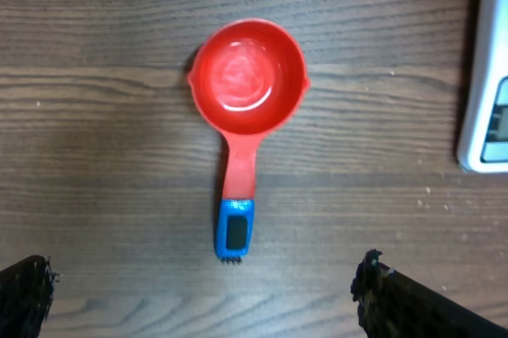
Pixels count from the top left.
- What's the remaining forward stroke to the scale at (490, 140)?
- 11.8 centimeters
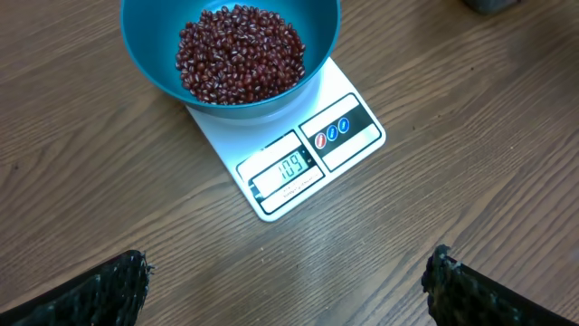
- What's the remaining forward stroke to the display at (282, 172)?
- 17.8 centimeters
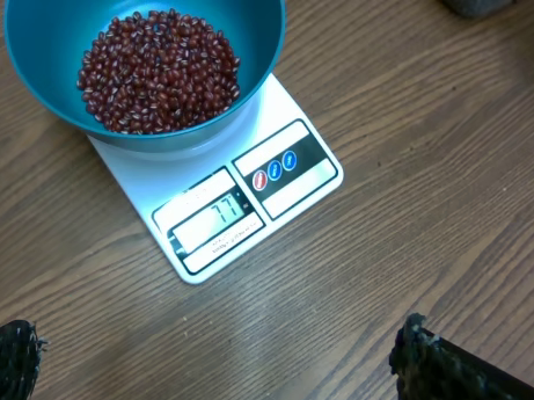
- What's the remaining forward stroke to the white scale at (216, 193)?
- 18.9 centimeters
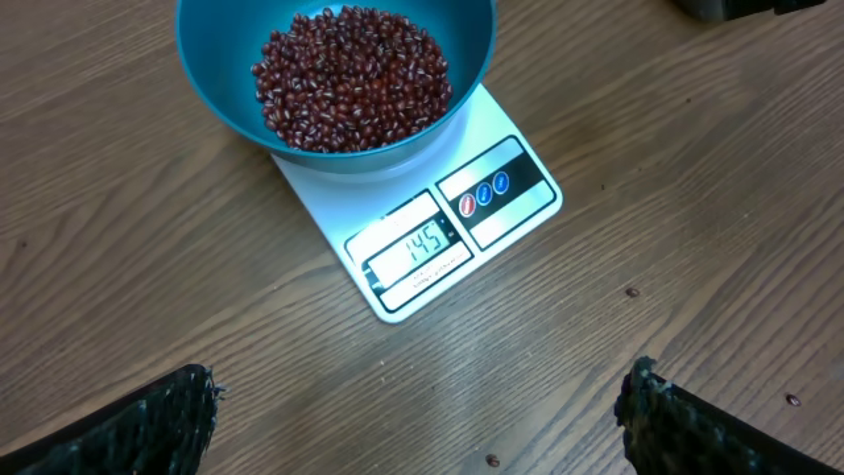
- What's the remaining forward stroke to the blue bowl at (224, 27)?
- 20.6 centimeters
